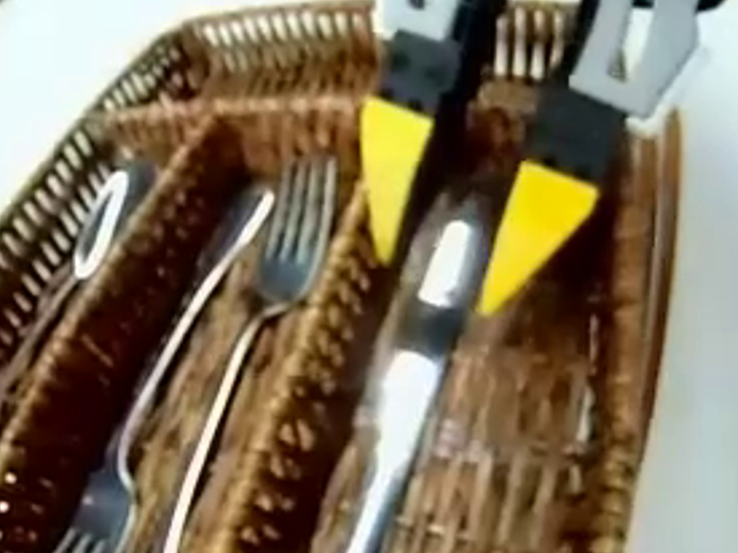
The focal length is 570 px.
Input: Tell me whether pixel (602, 84) is closer to the camera than the knife at (377, 468).
Options: Yes | No
Output: Yes
Input: What's the range from the camera to pixel (224, 38)?
Options: 23.4 inches | 12.2 inches
Output: 12.2 inches
Input: From the camera, how far is pixel (658, 167)?
Options: 9.1 inches | 17.7 inches | 4.7 inches
Output: 9.1 inches
Input: Depth-wise, pixel (342, 36) or pixel (68, 140): which comes first?
Options: pixel (68, 140) | pixel (342, 36)
Output: pixel (68, 140)
Input: depth from camera for pixel (261, 20)
Options: 24.1 inches | 11.7 inches
Output: 11.7 inches
Input: Is pixel (680, 390) more than 10 inches from where the picture was taken?
Options: Yes | No
Output: No
